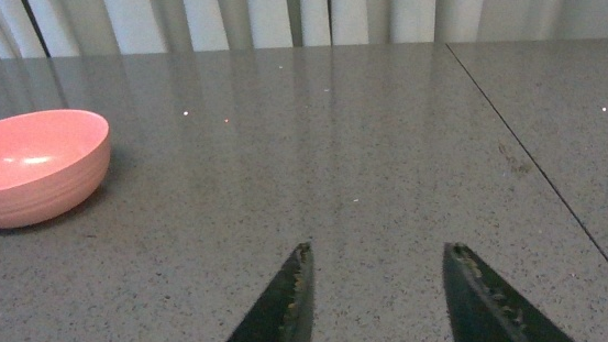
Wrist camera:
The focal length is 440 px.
Input: right shift needed to reach the bowl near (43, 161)? Return JSON.
Output: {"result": false}
Input: With 5 inches more along my pointing direction, would I still be short of the bowl? Return JSON.
Output: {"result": true}
